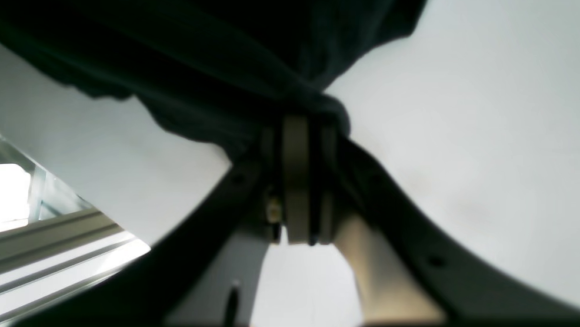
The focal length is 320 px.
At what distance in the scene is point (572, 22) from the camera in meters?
0.132

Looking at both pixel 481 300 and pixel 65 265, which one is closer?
pixel 481 300

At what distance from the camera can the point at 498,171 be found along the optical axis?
157 millimetres

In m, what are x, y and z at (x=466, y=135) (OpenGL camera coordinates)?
(0.091, 0.014, -0.160)

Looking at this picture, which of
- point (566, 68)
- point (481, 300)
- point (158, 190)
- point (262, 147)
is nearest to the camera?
point (481, 300)

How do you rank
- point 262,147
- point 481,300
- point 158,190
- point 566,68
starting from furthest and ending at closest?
point 158,190
point 566,68
point 262,147
point 481,300

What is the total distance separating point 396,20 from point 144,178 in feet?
0.732

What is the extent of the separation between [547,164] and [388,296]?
0.133 meters

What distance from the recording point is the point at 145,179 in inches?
10.68

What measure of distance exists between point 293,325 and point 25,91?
1.089 feet

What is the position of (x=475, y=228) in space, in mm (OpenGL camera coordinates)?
(98, -34, -166)

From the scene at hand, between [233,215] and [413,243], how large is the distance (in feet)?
0.124

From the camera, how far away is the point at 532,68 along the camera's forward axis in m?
0.142

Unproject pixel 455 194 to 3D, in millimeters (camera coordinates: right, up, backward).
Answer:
(88, -16, -168)

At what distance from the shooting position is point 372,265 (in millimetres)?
73

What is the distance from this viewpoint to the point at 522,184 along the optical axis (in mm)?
153

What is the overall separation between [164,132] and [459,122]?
0.206 meters

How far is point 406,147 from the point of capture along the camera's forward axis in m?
0.175

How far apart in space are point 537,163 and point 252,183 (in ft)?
0.471

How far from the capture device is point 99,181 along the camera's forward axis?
29.6cm

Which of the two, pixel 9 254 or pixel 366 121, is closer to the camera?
pixel 366 121

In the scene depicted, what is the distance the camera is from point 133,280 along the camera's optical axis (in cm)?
5.6

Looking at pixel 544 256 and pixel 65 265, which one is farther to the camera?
pixel 65 265
